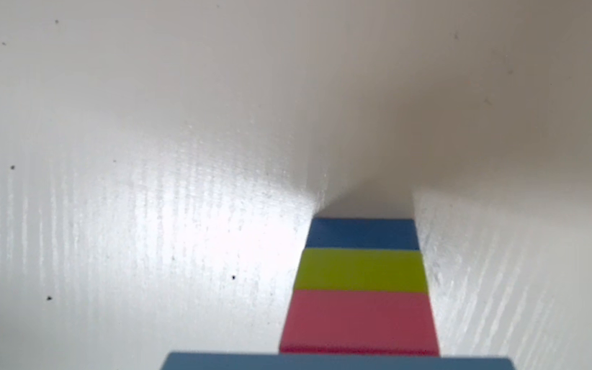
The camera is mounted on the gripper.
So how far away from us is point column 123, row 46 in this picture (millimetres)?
Around 138 mm.
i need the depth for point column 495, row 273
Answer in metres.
Around 0.146 m.
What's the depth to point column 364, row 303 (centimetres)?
Around 10.7 cm.
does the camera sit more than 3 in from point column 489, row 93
Yes.
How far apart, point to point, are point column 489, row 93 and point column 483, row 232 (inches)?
Around 1.5 in.
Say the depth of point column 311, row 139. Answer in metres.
Around 0.140 m.
